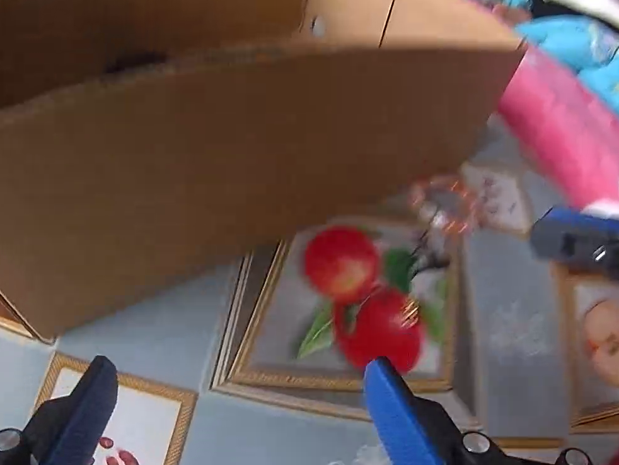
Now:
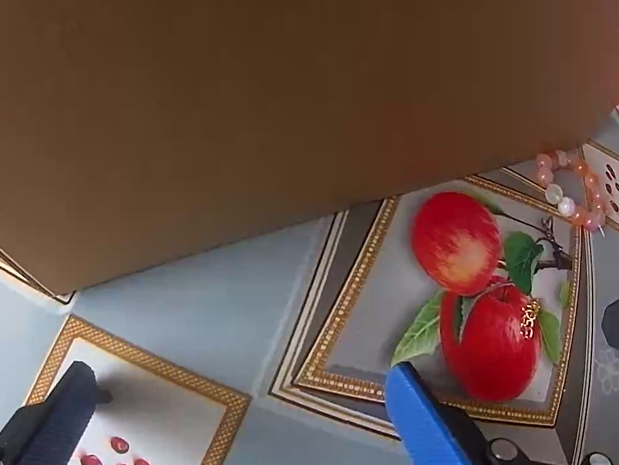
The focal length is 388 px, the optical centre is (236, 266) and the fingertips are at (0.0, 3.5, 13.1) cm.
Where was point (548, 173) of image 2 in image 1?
[421, 198]
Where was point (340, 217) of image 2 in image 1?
[248, 258]
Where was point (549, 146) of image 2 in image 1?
[426, 171]
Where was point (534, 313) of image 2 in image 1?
[415, 306]
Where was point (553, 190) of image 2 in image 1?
[426, 210]
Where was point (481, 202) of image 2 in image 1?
[360, 231]
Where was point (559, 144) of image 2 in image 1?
[437, 168]
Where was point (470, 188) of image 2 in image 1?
[351, 222]
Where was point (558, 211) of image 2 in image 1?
[432, 226]
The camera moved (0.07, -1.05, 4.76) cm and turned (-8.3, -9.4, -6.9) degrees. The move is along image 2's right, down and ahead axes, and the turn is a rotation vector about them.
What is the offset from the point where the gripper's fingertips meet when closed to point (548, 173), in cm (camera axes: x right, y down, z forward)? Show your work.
In image 1: (421, 198)
Lens distortion: too large to triangulate
Depth by eye ≈ 13.9 cm
Right of the camera ≈ 15.2 cm
Down from the camera ≈ -4.5 cm
From the fingertips = (right, down, depth) - fingertips = (15.2, -4.5, 13.9) - (0.0, 3.5, 13.1) = (15.2, -8.0, 0.8) cm
Is that point where the fingertips would close? no
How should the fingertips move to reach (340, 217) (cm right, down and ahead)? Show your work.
In image 1: (248, 258)
Lens distortion: too large to triangulate
Depth by eye ≈ 13.6 cm
Right of the camera ≈ 3.8 cm
Down from the camera ≈ -1.8 cm
From the fingertips = (right, down, depth) - fingertips = (3.8, -1.8, 13.6) - (0.0, 3.5, 13.1) = (3.8, -5.3, 0.5) cm
Is that point where the fingertips would close? no
